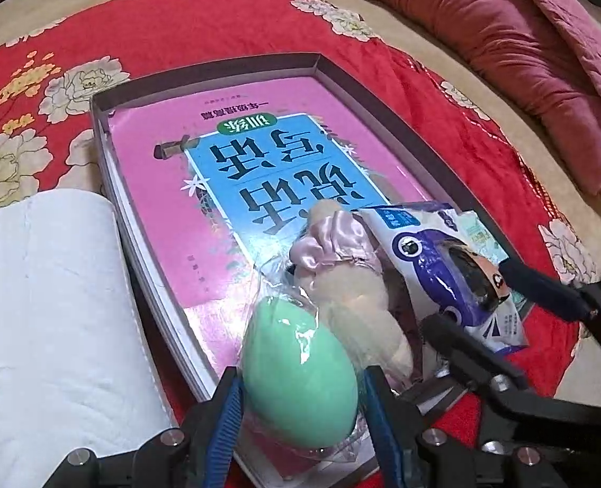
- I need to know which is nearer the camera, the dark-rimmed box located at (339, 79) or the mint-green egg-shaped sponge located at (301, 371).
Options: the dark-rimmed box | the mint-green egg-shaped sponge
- the mint-green egg-shaped sponge
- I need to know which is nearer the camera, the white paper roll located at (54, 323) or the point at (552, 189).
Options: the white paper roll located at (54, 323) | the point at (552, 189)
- the white paper roll located at (54, 323)
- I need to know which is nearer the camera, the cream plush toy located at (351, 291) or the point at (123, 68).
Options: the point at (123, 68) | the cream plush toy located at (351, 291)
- the cream plush toy located at (351, 291)
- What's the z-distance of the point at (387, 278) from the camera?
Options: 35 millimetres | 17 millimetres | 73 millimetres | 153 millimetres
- 153 millimetres
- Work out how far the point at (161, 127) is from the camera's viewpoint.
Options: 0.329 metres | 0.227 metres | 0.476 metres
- 0.227 metres
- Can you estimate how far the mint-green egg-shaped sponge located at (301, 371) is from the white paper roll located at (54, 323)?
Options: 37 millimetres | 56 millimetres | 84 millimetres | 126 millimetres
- 84 millimetres
